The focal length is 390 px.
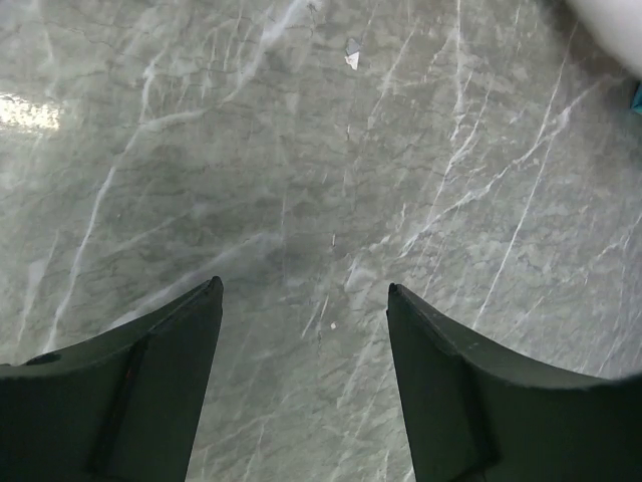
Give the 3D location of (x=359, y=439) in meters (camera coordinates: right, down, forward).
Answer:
(0.029, 0.141, 0.281)

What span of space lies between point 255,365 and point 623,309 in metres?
0.499

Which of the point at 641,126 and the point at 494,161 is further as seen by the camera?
the point at 641,126

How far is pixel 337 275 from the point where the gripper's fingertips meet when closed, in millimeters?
97

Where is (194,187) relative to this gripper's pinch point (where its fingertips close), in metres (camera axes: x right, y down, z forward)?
(-0.055, -0.045, 0.041)

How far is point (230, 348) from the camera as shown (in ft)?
0.706

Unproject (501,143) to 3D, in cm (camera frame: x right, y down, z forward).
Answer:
(14.2, -7.9, 30.6)

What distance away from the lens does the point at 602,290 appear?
448 millimetres

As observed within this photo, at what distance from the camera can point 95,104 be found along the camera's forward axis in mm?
163

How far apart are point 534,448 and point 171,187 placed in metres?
0.173

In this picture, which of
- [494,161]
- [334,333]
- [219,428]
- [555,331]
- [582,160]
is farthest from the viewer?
[555,331]

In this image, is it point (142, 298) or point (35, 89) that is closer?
point (35, 89)

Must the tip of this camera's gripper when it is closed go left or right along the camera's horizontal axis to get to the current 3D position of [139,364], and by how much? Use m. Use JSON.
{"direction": "left", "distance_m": 0.032}

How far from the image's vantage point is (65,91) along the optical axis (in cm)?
15.7

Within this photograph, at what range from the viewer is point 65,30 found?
0.153 metres

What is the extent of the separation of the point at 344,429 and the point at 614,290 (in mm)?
395

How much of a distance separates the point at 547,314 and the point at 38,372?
0.431 m

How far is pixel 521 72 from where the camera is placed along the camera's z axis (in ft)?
0.996

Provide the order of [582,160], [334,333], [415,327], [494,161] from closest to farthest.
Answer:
[415,327], [334,333], [494,161], [582,160]

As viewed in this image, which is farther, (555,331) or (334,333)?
(555,331)

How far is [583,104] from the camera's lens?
14.10 inches

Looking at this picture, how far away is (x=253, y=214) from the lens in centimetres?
20.8

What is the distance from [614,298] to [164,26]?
1.788ft

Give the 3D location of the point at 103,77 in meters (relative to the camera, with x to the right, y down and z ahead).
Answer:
(-0.090, -0.069, 0.162)

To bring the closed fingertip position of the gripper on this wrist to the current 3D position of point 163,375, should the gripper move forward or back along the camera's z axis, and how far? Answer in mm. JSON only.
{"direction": "back", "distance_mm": 54}

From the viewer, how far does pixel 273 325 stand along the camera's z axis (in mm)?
227

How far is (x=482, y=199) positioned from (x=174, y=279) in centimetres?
23.4
